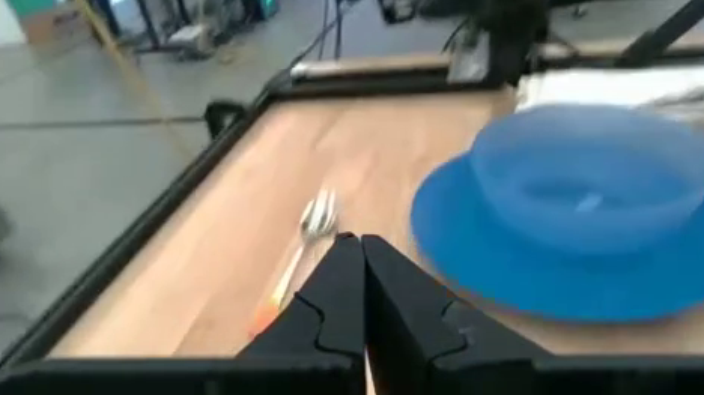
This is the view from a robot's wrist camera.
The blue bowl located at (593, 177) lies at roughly 453 millimeters from the camera.
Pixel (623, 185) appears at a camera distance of 440 millimeters.
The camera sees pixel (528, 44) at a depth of 651 millimeters.
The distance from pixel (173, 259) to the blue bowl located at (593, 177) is 405 millimeters.
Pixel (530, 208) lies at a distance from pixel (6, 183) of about 3091 millimeters.
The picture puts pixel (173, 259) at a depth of 481 millimeters.
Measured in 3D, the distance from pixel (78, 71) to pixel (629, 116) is 4997 millimeters.
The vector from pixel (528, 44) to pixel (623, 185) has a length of 286 millimeters.
